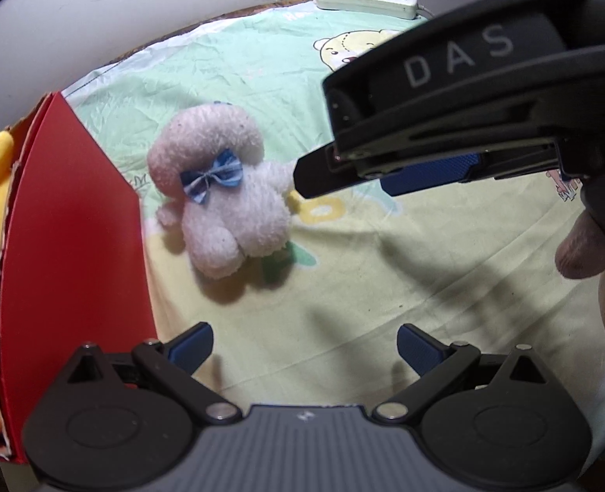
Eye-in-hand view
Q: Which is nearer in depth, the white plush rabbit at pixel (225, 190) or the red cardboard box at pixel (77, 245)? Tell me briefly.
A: I'd say the red cardboard box.
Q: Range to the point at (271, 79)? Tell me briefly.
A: Depth: 28.3 cm.
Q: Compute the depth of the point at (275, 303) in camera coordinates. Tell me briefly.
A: That's 18.7 cm.
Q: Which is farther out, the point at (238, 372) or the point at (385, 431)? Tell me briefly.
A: Probably the point at (238, 372).
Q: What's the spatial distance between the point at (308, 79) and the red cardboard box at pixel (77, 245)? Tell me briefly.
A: The distance is about 27.2 cm.
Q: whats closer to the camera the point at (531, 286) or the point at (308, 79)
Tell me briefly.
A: That's the point at (531, 286).
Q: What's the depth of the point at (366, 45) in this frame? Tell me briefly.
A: 30.9 cm from the camera.
